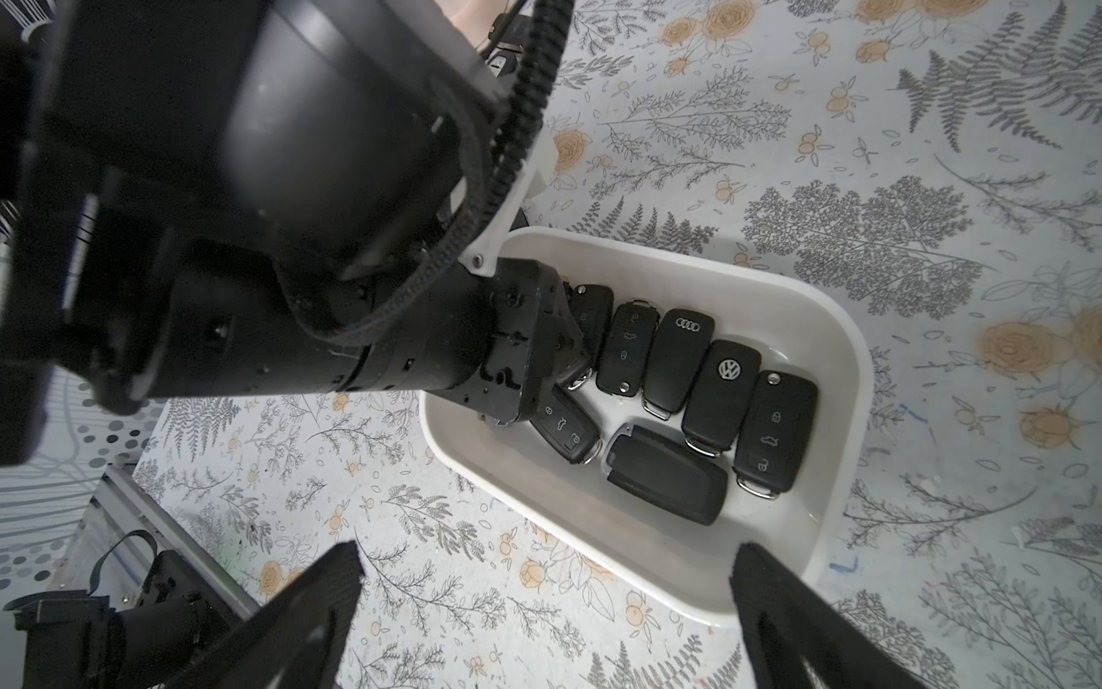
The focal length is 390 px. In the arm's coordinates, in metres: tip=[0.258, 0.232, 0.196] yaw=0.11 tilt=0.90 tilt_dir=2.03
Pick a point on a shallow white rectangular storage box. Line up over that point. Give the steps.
Shallow white rectangular storage box: pixel (675, 556)
Spot straight below the gripper: (656, 528)
Offset right in the picture ≈ 0.012 m
Offset up in the picture ≈ -0.013 m
Picture right, in the arm's axes = (cos(yaw), sin(yaw)) = (cos(0.11), sin(0.11)) = (0.994, 0.110)
Picture up, in the arm's axes = (-sin(yaw), cos(yaw)) = (-0.110, 0.994)
Move = offset right × picture right + offset up × picture up = 0.012 × (0.994, 0.110) + (-0.013) × (-0.110, 0.994) = (0.013, -0.012) m
Goal = tip + move = (0.258, 0.232) + (0.013, -0.012) = (0.271, 0.220) m
Length of the move = √(0.013² + (-0.012)²) = 0.018 m
Lined up already (within 0.02 m)? 0.018 < 0.02, so yes
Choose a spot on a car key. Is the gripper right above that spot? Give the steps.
Car key: pixel (775, 434)
Spot straight below the gripper: (656, 528)
Offset right in the picture ≈ 0.075 m
Offset up in the picture ≈ 0.049 m
Picture right, in the arm's axes = (cos(yaw), sin(yaw)) = (cos(0.11), sin(0.11)) = (0.994, 0.110)
Picture up, in the arm's axes = (-sin(yaw), cos(yaw)) = (-0.110, 0.994)
Move = offset right × picture right + offset up × picture up = 0.075 × (0.994, 0.110) + 0.049 × (-0.110, 0.994) = (0.069, 0.057) m
Goal = tip + move = (0.258, 0.232) + (0.069, 0.057) = (0.327, 0.289) m
Length of the move = √(0.069² + 0.057²) = 0.089 m
Lined up (within 0.02 m)? 0.089 ≥ 0.02, so no
